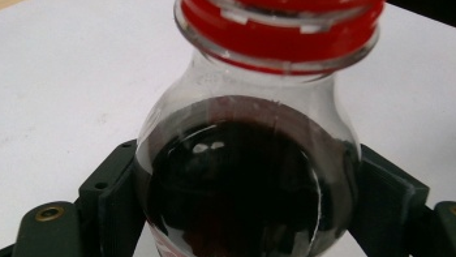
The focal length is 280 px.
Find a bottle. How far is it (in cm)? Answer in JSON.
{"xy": [246, 161], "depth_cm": 6.7}
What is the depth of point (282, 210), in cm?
6.8
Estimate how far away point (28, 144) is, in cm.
22.5
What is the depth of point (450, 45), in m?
0.340
